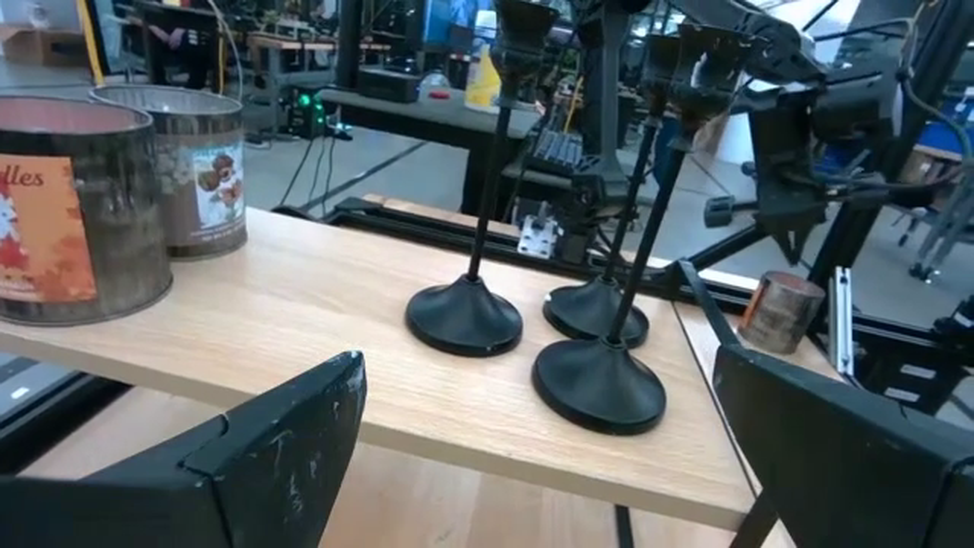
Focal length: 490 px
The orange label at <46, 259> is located 22.3 cm from the end effector's fingertips.
